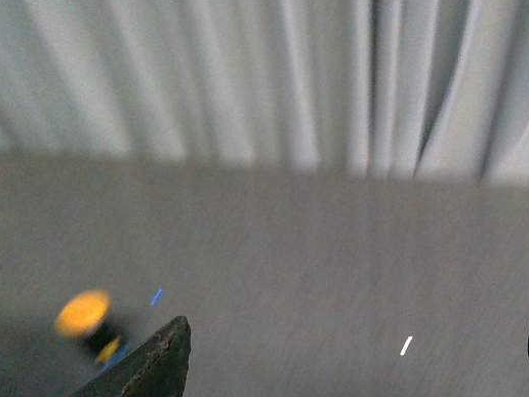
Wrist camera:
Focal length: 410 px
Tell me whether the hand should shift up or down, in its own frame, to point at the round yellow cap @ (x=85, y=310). You'd move down.
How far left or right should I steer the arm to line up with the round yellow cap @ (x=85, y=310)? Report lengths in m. It comes to 0.205 m to the left.
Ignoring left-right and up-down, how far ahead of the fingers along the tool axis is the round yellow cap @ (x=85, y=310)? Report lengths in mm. 181 mm along the approach axis.
